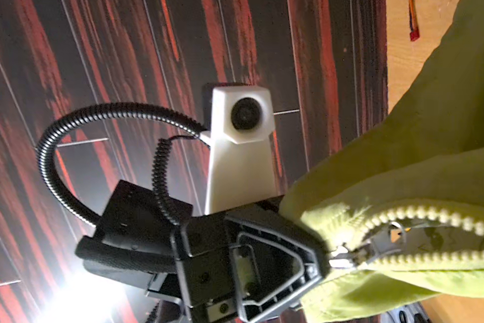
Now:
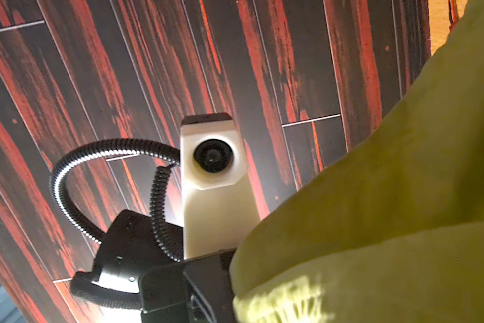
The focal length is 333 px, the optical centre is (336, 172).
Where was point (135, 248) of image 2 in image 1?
[139, 216]
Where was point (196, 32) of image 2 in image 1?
[153, 16]
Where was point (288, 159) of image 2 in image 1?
hidden
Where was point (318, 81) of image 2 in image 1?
[279, 76]
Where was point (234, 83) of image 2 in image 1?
[192, 72]
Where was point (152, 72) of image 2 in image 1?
[100, 54]
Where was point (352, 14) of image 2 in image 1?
[314, 15]
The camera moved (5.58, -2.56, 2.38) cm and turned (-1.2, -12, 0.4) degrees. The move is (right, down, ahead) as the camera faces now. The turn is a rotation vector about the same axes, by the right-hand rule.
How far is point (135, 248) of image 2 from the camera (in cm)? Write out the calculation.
Match in image 1: (139, 216)
Lens distortion: small
With the camera's turn undone = (139, 216) rotated by (1.2, 12, -0.4) degrees = (224, 206)
Disparity in x = 224 - 135 = 89 px
Pixels from centre = 224 - 336 = -112 px
Depth = (focal length * move right - pixels from centre * move ahead) / disparity = (333 * 5.58 - (-112) * 2.38) / 89 = (1858.14 - (-266.56)) / 89 = 2124.7 / 89 = 23.9 cm
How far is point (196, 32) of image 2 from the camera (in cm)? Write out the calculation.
Match in image 1: (153, 16)
Lens distortion: small, but non-square pixels can throw off triangulation
Depth: about 55.9 cm
